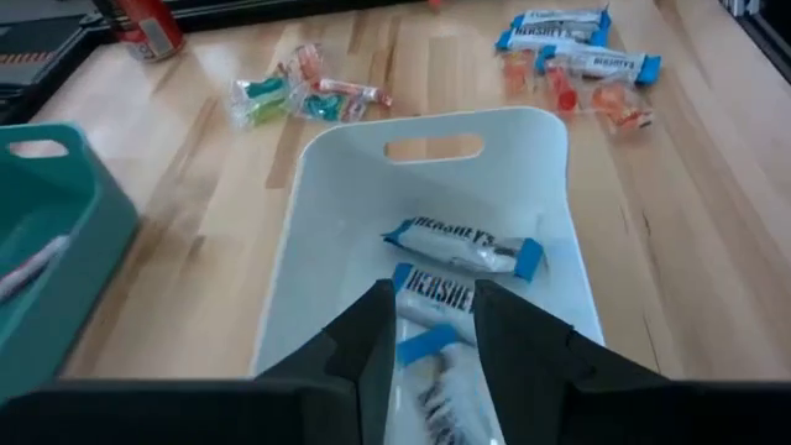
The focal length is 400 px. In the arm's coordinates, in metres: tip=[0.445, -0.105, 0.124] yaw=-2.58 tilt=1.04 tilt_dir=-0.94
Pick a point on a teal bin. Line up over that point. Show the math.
Teal bin: at (64, 198)
Where the gripper would land: (449, 406)
Error right in the image ~ -0.304 m
Error up in the image ~ 0.174 m
Image right, in the arm's axes = (cos(yaw), sin(yaw)) = (cos(-2.58), sin(-2.58)) = (-0.846, -0.533)
Image up, in the arm's axes = (-sin(yaw), cos(yaw)) = (0.533, -0.846)
Move = error right * image right + error up * image up = -0.304 * (-0.846, -0.533) + 0.174 * (0.533, -0.846) = (0.350, 0.015) m
Target = tip + move = (0.445, -0.105) + (0.350, 0.015) = (0.795, -0.090) m
Distance to move = sqrt(0.350**2 + 0.015**2) = 0.350 m
Lined up already (within 0.02 m)? 0.350 >= 0.02, so no
